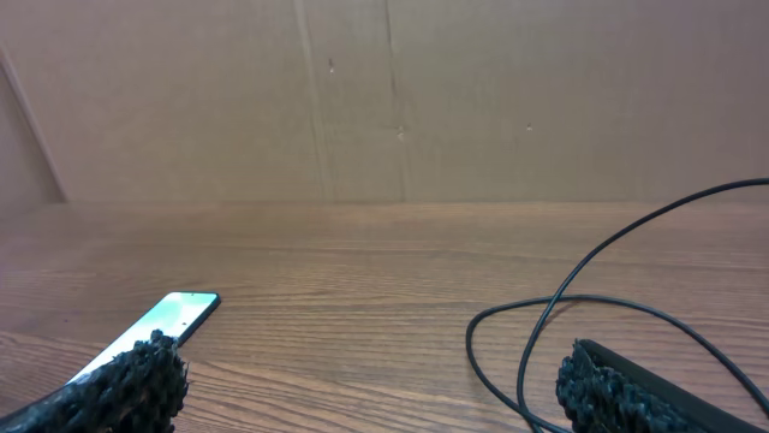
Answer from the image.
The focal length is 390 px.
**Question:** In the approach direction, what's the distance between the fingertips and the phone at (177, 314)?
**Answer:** 273 mm

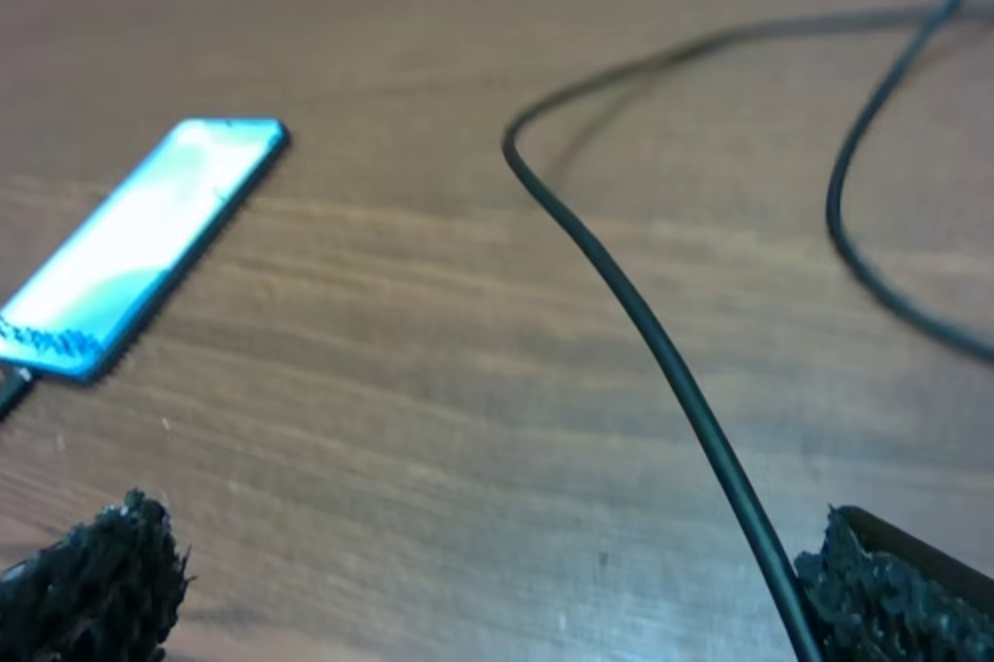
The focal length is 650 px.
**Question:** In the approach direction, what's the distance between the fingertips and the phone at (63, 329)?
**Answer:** 163 mm

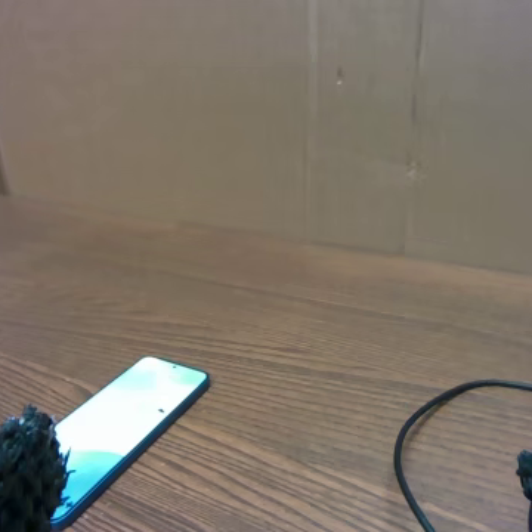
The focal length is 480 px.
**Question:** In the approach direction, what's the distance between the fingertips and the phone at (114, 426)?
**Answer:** 200 mm

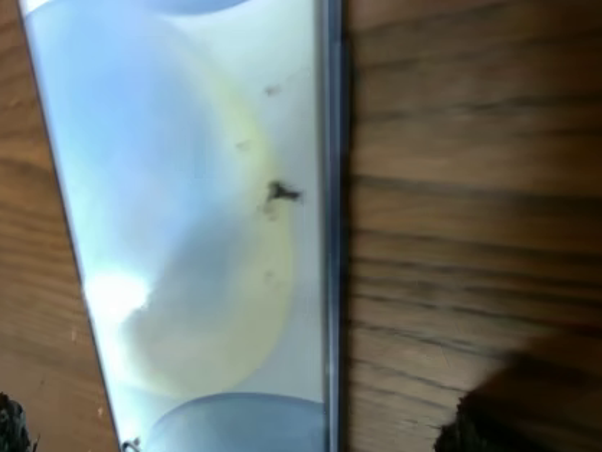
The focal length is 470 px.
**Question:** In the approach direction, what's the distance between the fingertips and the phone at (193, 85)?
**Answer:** 24 mm

